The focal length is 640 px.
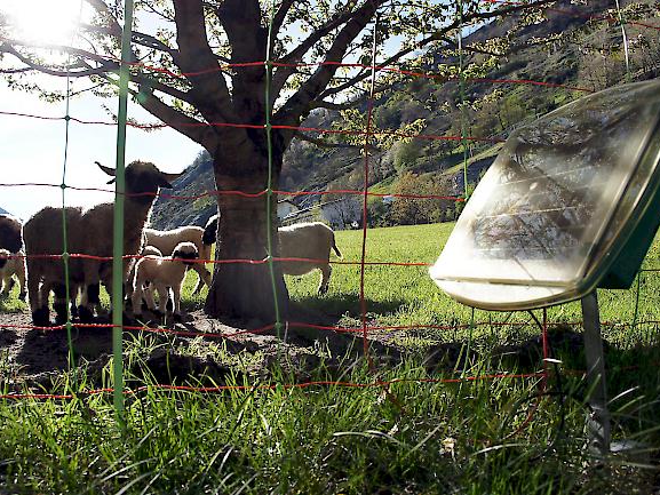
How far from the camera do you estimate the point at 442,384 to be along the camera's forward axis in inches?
123

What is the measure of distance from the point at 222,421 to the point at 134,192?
4.76m

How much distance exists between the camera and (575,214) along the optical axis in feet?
7.25

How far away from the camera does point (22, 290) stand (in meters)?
10.0

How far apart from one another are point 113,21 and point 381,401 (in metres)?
6.54

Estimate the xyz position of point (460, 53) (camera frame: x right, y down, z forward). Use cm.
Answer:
(79, -119, 393)

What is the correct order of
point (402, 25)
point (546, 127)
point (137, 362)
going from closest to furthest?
point (546, 127), point (137, 362), point (402, 25)

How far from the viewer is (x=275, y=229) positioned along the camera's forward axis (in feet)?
24.0

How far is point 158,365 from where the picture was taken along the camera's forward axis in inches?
154

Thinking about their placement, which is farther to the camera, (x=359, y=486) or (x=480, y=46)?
(x=480, y=46)

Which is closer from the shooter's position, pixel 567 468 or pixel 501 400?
pixel 567 468

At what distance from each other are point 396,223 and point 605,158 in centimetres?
5117

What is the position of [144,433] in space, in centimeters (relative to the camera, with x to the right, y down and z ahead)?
(-73, 73, 250)

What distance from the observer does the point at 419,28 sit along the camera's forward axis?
9.17 m

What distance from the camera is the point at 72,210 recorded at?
6.91m

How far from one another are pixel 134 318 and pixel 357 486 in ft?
18.2

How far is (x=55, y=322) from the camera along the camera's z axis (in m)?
7.12

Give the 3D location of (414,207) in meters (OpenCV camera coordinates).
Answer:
(6.99, -3.31, 53.22)

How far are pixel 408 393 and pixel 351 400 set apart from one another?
0.40 meters

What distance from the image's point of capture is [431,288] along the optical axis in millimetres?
10253

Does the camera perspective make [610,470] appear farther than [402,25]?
No

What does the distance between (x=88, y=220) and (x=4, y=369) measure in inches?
116

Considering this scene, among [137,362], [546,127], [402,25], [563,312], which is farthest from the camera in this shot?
[402,25]
